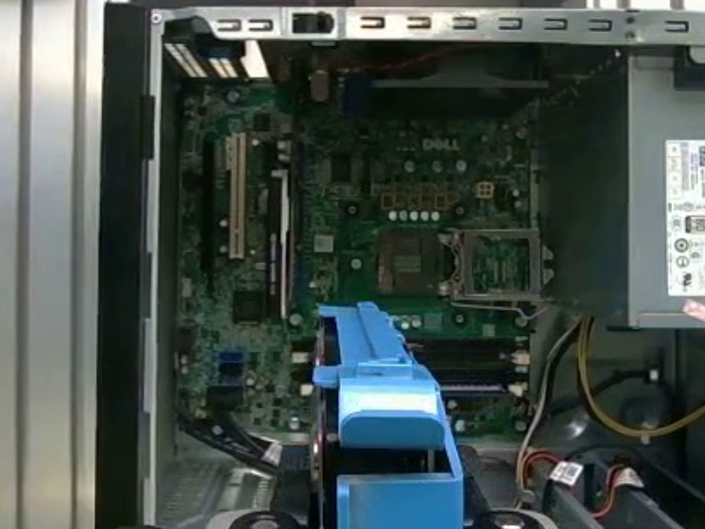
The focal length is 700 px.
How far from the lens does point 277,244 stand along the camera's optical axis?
41.1 centimetres

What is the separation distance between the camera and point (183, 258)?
47.9 centimetres

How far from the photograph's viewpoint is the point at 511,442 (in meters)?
0.497

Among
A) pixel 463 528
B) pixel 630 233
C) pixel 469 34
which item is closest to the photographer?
pixel 463 528

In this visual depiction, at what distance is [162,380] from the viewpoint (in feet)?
1.267

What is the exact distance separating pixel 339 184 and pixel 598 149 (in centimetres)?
17.4

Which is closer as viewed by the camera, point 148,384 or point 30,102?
point 148,384

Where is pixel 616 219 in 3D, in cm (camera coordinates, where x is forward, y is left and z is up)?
(36.3, -13.6, 2.3)

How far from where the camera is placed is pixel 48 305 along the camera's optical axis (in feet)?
1.632

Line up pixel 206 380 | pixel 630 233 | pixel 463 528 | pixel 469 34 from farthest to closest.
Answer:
pixel 206 380 → pixel 630 233 → pixel 469 34 → pixel 463 528

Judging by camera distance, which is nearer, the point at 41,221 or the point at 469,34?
the point at 469,34

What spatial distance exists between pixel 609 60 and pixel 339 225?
0.669 ft

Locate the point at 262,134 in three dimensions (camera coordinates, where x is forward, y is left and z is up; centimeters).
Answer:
(47.7, 6.3, 9.1)

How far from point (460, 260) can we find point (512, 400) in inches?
4.07

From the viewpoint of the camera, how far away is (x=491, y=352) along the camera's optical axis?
484mm

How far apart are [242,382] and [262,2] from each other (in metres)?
0.255

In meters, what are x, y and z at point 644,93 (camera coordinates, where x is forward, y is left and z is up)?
(0.345, -0.146, 0.085)

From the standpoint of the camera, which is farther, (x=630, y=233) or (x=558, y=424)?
(x=558, y=424)

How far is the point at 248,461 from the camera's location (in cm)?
43.1

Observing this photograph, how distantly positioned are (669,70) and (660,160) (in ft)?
0.149

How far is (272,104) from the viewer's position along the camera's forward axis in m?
0.477

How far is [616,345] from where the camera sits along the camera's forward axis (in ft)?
1.647

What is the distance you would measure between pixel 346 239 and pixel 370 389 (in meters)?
0.353
